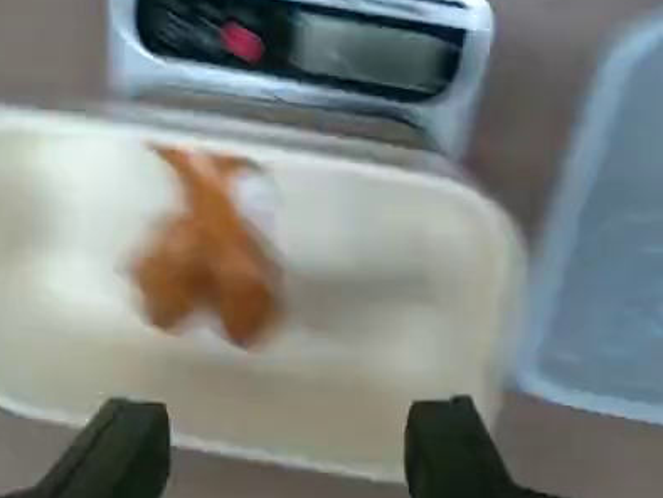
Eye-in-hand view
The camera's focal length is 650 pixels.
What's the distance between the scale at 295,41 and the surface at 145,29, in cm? 6.2 cm.
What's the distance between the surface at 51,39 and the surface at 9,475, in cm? 26.1 cm.
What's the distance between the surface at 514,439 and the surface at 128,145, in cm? 24.4 cm.
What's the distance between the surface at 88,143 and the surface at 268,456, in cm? 14.4 cm.
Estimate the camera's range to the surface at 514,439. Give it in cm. 34.8 cm.
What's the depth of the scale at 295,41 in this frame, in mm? 258 mm.
